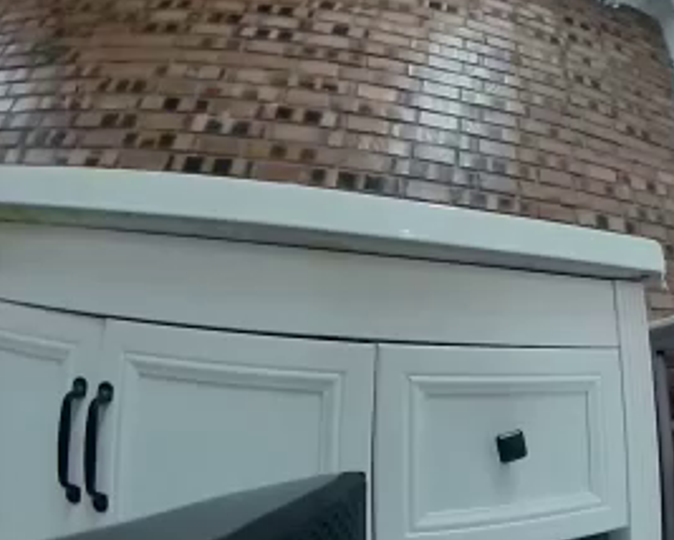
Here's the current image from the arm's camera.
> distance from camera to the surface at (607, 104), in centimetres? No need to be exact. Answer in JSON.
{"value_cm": 102}
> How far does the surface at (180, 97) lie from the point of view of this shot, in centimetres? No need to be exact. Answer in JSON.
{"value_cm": 113}
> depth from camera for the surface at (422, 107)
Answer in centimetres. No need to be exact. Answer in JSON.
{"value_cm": 105}
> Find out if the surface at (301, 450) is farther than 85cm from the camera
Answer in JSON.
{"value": false}
